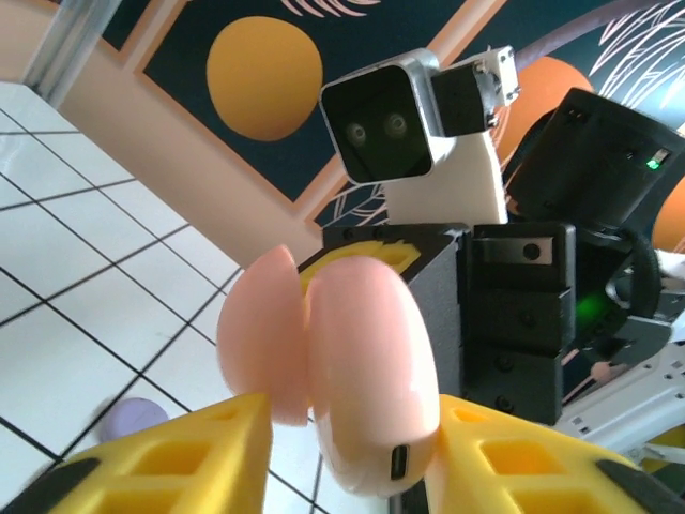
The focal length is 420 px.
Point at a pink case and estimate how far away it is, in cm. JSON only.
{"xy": [369, 375], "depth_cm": 7.2}
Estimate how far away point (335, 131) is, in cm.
16.1
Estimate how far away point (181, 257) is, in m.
0.55
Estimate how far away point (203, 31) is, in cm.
62.5
